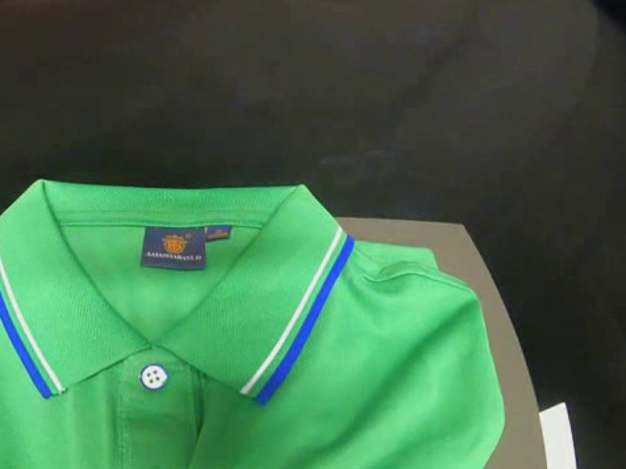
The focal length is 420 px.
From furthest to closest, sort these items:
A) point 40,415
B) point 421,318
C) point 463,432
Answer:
1. point 421,318
2. point 463,432
3. point 40,415

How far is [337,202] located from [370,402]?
0.63 meters

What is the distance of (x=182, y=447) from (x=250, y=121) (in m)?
0.52

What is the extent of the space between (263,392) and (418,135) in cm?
66.1

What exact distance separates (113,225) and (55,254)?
0.109ft

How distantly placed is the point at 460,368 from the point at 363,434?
0.203 feet

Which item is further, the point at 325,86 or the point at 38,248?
the point at 325,86

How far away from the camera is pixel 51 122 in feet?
1.46

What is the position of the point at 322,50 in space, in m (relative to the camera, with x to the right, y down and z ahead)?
(0.044, -0.286, 0.526)

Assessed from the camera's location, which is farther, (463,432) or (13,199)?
(13,199)

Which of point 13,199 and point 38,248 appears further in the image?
point 13,199

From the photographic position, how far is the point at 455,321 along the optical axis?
19.5 centimetres

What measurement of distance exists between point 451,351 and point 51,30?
0.49m

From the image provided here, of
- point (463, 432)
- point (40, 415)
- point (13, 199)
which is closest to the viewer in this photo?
point (40, 415)

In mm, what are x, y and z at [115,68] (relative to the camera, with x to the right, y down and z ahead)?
(-202, -240, 435)

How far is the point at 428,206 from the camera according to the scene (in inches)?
34.07

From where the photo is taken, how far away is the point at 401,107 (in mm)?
648

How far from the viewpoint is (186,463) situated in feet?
0.39

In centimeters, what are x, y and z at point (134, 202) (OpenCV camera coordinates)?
(-8.3, -1.9, 19.0)

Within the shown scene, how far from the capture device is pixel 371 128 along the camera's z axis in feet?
2.16

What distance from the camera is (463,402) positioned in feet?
0.53

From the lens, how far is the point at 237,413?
13.5 cm

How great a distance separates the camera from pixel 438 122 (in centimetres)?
69.8
